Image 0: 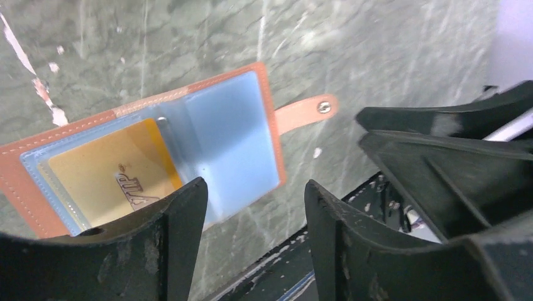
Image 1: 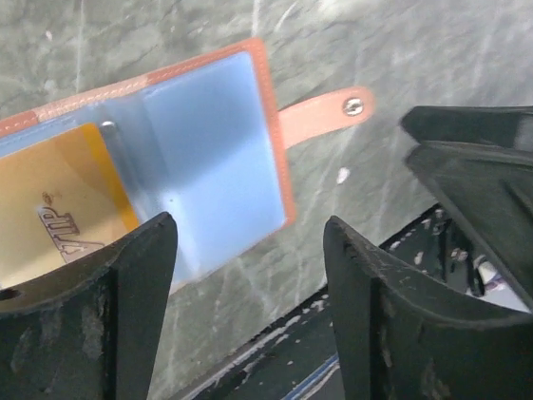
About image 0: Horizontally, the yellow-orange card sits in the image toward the left.
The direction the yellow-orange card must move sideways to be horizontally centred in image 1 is right.
